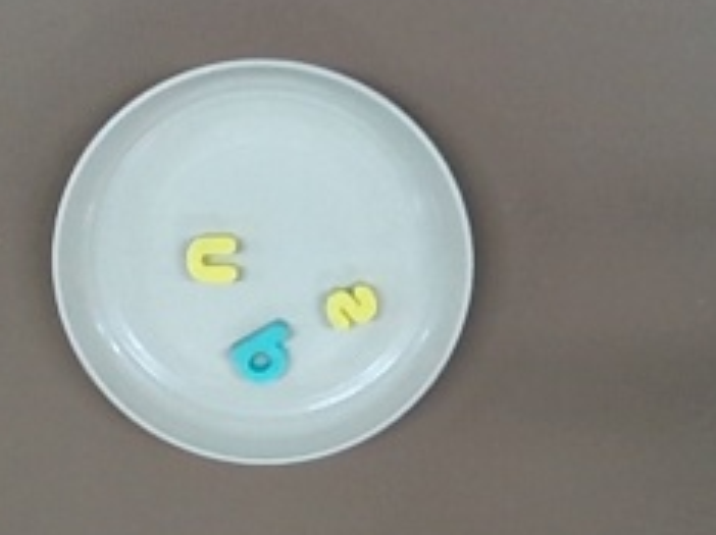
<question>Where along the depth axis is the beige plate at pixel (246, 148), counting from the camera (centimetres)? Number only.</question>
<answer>56.6</answer>
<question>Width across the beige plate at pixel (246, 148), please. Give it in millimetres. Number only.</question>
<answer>199</answer>
